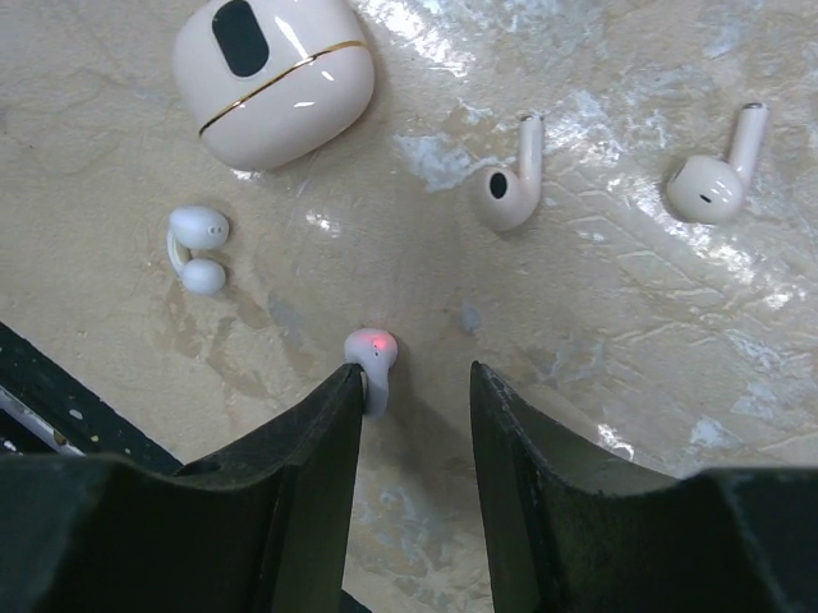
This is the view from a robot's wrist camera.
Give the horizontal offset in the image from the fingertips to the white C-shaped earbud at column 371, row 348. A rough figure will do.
13 mm left, roughly.
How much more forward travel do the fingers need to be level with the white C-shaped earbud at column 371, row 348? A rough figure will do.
About 8 mm.
